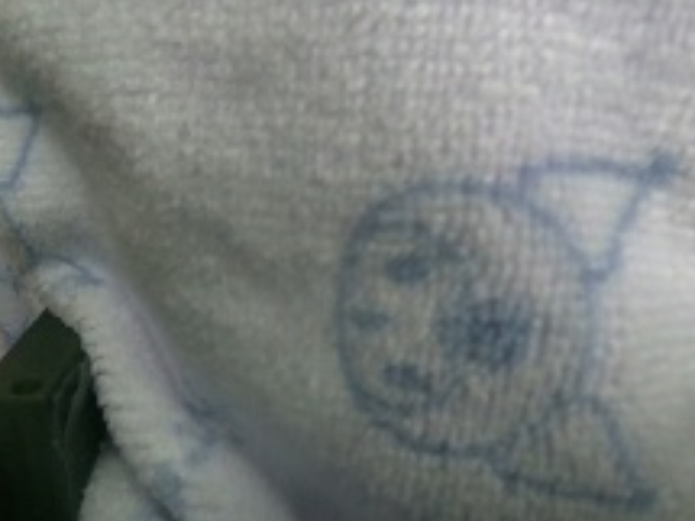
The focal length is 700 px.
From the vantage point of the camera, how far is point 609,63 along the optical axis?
0.188 ft

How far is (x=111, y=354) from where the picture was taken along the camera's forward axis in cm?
7.5

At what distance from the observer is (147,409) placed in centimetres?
7.3

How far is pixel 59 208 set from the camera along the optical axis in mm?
74

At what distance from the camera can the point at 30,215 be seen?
75 millimetres

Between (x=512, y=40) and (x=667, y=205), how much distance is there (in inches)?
0.73

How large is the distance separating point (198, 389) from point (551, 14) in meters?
0.049

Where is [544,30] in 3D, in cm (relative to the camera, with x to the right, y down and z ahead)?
(1.5, -1.8, 5.6)

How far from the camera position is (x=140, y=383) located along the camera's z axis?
7.4cm

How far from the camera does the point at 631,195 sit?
5.8 cm

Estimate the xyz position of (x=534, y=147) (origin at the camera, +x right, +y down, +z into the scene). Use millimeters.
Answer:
(15, -9, 56)

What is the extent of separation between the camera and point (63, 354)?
75 mm

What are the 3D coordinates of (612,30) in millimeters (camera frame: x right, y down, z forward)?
(21, -18, 57)

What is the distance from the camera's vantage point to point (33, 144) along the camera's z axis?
0.074 metres
